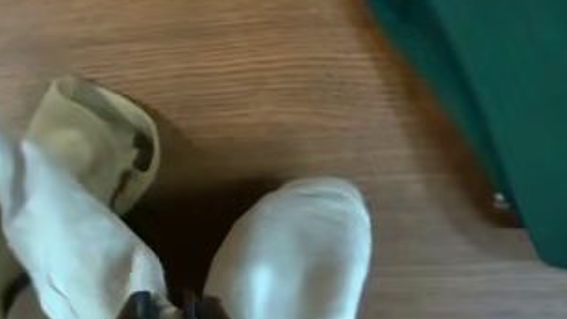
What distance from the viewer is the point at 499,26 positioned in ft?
0.852

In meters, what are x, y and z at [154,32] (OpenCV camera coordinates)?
(-0.063, -0.062, 0.286)

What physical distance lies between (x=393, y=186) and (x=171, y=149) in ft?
0.353

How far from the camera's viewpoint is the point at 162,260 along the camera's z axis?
29.0 centimetres

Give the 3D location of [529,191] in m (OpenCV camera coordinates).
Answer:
(0.099, 0.012, 0.267)

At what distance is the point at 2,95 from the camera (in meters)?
0.278

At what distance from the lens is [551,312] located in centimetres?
31.1

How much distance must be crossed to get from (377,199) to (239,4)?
114mm

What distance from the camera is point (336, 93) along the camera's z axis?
296 millimetres

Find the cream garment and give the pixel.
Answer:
(82, 255)

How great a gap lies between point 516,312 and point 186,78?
0.190 metres

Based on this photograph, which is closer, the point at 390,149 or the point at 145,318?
the point at 145,318

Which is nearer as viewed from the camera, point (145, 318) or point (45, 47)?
point (145, 318)

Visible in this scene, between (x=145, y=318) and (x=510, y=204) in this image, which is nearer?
(x=145, y=318)

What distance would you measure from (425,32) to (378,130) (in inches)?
2.03

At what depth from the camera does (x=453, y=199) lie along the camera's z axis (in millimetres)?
304

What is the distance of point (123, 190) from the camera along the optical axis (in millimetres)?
281

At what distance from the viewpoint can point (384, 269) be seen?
0.989 feet
